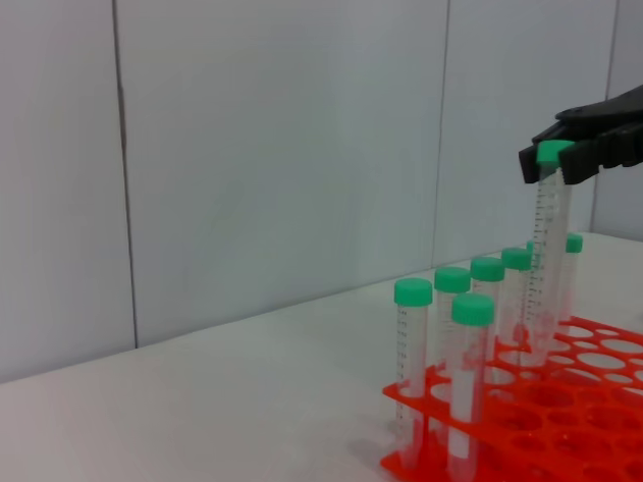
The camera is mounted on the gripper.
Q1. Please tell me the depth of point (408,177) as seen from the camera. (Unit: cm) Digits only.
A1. 71.8

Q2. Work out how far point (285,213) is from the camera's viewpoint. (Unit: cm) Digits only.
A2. 61.8

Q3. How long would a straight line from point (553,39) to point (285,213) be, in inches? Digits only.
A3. 18.6

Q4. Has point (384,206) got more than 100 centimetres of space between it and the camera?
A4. no

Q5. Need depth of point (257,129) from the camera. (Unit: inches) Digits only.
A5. 22.7

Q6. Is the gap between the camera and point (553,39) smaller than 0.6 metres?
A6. no

